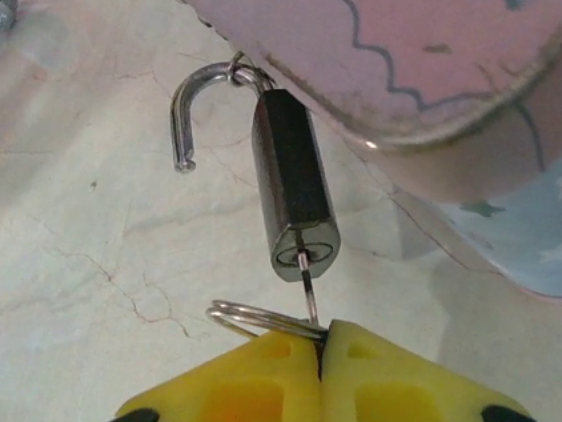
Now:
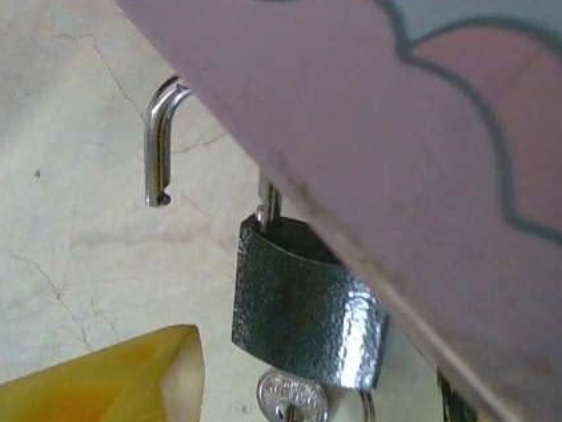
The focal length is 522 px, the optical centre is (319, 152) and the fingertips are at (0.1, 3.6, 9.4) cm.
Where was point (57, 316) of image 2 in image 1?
[108, 295]
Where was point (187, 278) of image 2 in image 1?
[238, 240]
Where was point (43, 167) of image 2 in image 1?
[99, 178]
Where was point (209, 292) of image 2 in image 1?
[258, 246]
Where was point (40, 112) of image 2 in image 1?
[99, 136]
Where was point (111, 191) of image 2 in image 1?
[166, 185]
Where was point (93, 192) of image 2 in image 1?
[149, 189]
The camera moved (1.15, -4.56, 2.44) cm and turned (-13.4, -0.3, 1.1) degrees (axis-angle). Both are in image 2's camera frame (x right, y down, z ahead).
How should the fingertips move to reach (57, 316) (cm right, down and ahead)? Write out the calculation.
Same point in image 1: (108, 295)
Lens distortion: small
Corrected for the turn = (108, 295) rotated by (13.4, 0.3, -1.1) degrees = (120, 173)
Shift in y = 173 - 316 = -143 px
Pixels from centre = 173 - 152 = 21 px
Depth = (focal length × move down - pixels from centre × move ahead) / shift = (522 × (-4.56) - 21 × 2.44) / (-143) = (-2380.32 - 51.24) / (-143) = -2431.56 / (-143) = 17.0 cm
Right of the camera = (x - centre x) × depth / focal length = (57 - 319) × 17.0 / 522 = -8.5 cm
Down from the camera = (y - centre y) × depth / focal length = (316 - 152) × 17.0 / 522 = 5.3 cm
Offset = (right, down, depth) - fingertips = (-8.5, 5.3, 17.0) - (0.1, 3.6, 9.4) = (-8.6, 1.7, 7.6) cm
Between the fingers? no
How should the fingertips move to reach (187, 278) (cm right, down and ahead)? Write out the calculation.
Same point in image 1: (238, 240)
Lens distortion: small
Corrected for the turn = (238, 240) rotated by (13.4, 0.3, -1.1) degrees = (242, 119)
Shift in y = 119 - 278 = -159 px
Pixels from centre = 119 - 152 = -33 px
Depth = (focal length × move down - pixels from centre × move ahead) / shift = (522 × (-4.56) - (-33) × 2.44) / (-159) = (-2380.32 - (-80.52)) / (-159) = -2299.8 / (-159) = 14.5 cm
Right of the camera = (x - centre x) × depth / focal length = (187 - 319) × 14.5 / 522 = -3.7 cm
Down from the camera = (y - centre y) × depth / focal length = (278 - 152) × 14.5 / 522 = 3.5 cm
Offset = (right, down, depth) - fingertips = (-3.7, 3.5, 14.5) - (0.1, 3.6, 9.4) = (-3.8, -0.1, 5.1) cm
Between the fingers? no
